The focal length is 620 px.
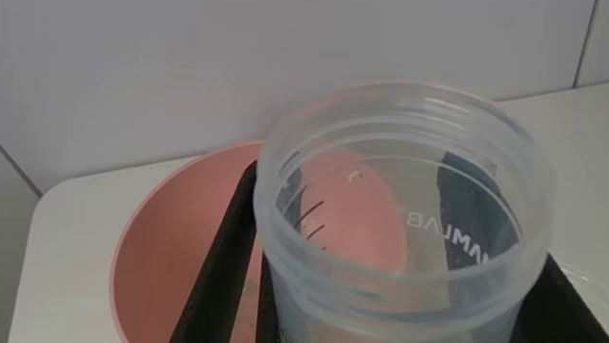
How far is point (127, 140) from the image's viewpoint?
1.436 ft

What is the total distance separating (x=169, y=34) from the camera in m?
0.368

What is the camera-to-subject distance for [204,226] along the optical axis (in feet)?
1.218

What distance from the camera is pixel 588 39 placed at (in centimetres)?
40.8

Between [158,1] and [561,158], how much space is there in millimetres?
273

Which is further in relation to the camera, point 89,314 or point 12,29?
point 89,314

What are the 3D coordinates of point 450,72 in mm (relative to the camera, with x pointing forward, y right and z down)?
(419, 99, -66)

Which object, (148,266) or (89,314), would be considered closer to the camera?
(148,266)

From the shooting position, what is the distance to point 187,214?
0.363 m

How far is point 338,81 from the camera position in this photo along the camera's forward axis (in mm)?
414

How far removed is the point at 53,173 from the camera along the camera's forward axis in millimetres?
454

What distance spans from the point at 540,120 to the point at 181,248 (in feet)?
0.848

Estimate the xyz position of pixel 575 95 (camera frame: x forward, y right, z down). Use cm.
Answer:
(43.8, 19.3, -5.4)

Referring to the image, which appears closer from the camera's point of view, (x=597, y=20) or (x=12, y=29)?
(x=12, y=29)

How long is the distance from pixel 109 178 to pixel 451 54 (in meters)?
0.259

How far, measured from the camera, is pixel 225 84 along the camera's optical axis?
15.89 inches

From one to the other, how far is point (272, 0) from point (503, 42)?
0.509 feet

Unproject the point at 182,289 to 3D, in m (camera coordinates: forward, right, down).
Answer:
(0.364, -0.071, 0.070)

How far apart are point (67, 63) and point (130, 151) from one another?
8.8 cm

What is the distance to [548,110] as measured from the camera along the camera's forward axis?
1.425 feet

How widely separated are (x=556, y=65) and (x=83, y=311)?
361mm
